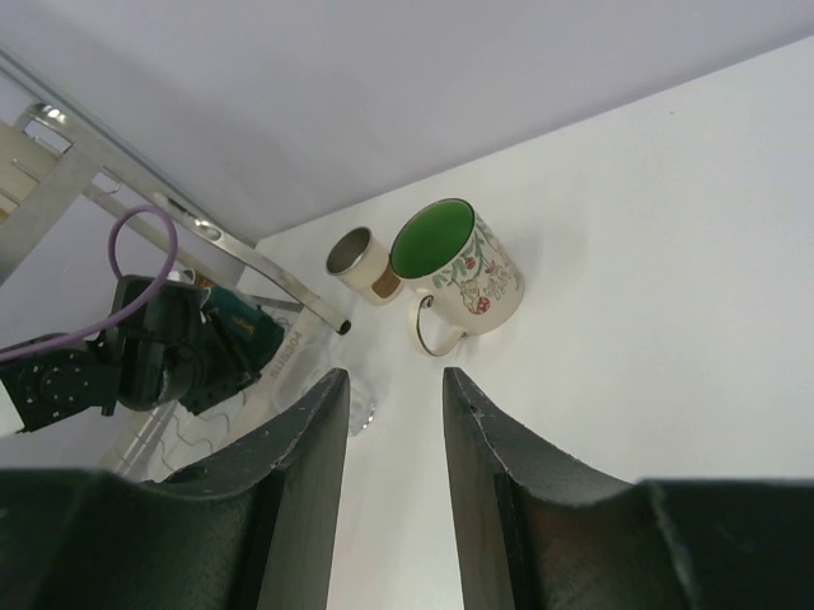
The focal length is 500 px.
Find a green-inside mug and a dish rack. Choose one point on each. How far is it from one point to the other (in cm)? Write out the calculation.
Green-inside mug: pixel (459, 272), depth ≈ 46.6 cm
Dish rack: pixel (57, 158), depth ≈ 47.0 cm
Gap across the image ≈ 39.8 cm
Depth gap = 47.0 - 46.6 = 0.4 cm
Straight-line distance = √(gap across the image² + depth gap²) = √(39.8² + 0.4²) = 39.8 cm
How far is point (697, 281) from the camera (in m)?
0.417
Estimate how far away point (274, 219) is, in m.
0.978
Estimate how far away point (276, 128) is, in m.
0.782
